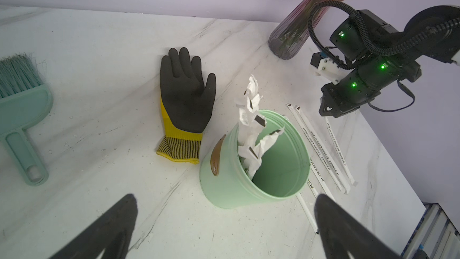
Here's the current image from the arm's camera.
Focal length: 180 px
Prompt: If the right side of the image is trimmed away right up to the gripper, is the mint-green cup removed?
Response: Yes

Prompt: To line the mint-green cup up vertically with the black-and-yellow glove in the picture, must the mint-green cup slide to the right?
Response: No

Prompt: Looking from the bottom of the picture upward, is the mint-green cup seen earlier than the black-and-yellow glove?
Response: Yes

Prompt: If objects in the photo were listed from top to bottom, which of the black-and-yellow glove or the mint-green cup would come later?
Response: The mint-green cup

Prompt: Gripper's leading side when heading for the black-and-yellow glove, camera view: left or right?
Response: Left

